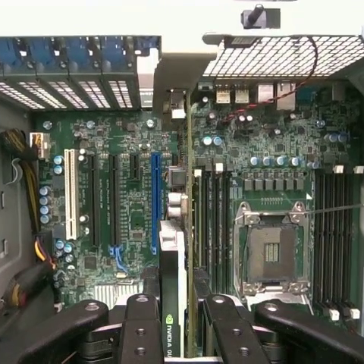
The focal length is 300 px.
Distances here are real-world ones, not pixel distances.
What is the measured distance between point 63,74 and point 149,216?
15.8 centimetres

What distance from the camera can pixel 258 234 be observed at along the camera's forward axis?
0.997ft

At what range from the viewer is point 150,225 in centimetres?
29.4

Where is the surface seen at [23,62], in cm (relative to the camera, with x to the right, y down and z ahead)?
(-9.6, -7.3, 17.3)

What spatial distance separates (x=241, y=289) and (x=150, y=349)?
9.67 inches

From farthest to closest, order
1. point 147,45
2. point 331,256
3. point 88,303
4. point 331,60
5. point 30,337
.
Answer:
1. point 331,256
2. point 331,60
3. point 147,45
4. point 88,303
5. point 30,337

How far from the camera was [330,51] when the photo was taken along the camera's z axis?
8.28 inches

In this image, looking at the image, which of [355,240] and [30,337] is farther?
[355,240]

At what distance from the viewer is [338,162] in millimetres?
311

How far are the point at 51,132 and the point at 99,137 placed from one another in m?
0.047

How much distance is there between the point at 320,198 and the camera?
0.308 meters

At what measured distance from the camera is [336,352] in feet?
0.270

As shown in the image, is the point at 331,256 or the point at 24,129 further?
the point at 331,256

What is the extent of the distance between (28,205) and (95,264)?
0.087m

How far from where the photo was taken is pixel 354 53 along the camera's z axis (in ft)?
0.713

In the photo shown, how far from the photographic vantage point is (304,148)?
30.9 cm

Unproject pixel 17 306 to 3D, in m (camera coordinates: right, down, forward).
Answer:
(-0.125, 0.095, 0.215)
